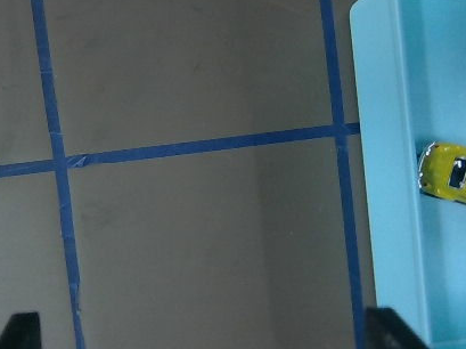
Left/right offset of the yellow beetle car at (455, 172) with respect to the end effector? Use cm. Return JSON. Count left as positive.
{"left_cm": -22.0}

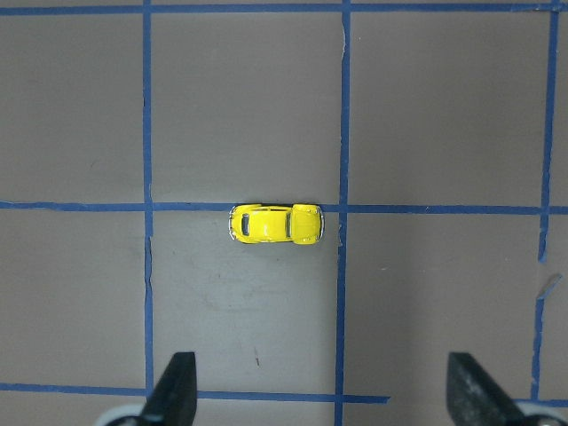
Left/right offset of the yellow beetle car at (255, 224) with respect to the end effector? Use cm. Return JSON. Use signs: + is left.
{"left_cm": 4.9}

